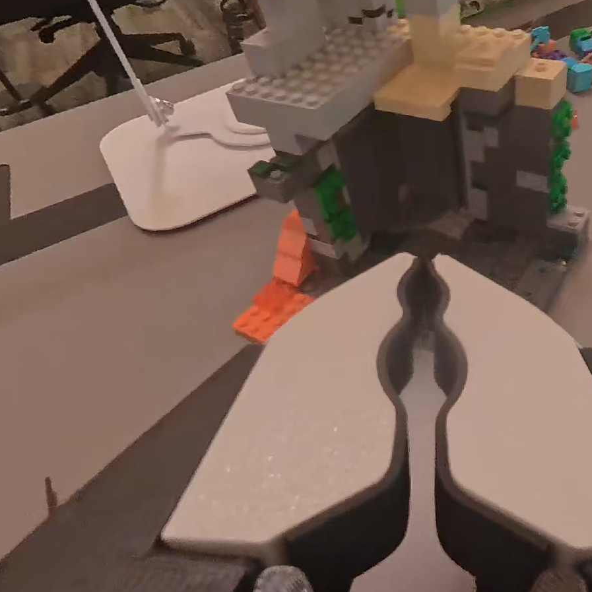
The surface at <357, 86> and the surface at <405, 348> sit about 14.2 cm from each other.
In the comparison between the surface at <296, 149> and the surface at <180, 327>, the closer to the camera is the surface at <296, 149>.
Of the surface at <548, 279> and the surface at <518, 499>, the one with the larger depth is the surface at <548, 279>.
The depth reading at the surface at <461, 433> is 7.4 cm.
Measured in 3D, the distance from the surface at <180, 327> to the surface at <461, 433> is 22.5 cm.
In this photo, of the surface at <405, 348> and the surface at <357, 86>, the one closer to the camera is the surface at <405, 348>.
